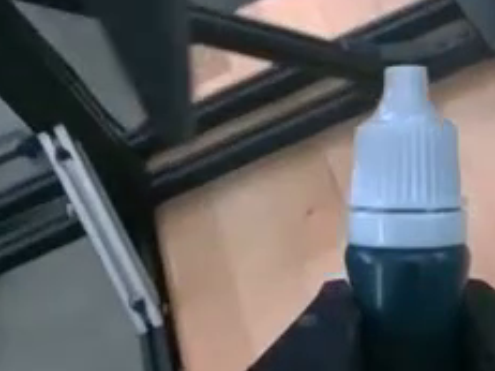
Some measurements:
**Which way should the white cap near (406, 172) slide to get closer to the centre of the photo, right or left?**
Left.

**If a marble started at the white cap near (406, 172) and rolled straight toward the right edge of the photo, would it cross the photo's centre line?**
No.

